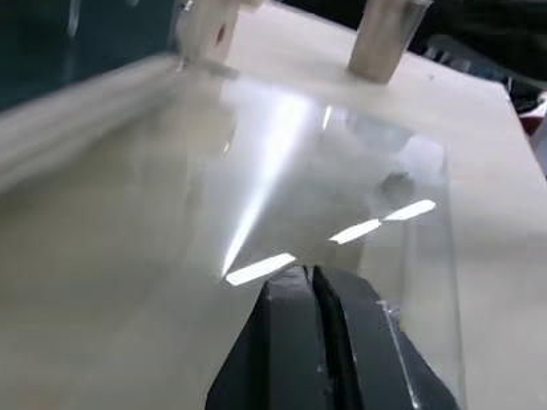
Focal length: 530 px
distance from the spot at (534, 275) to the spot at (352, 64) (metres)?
0.366
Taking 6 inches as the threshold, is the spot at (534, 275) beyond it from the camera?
yes
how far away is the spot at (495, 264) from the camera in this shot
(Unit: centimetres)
30.3
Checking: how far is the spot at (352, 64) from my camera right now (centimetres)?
60.4
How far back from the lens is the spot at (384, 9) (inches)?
22.2
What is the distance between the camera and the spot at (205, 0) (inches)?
14.2
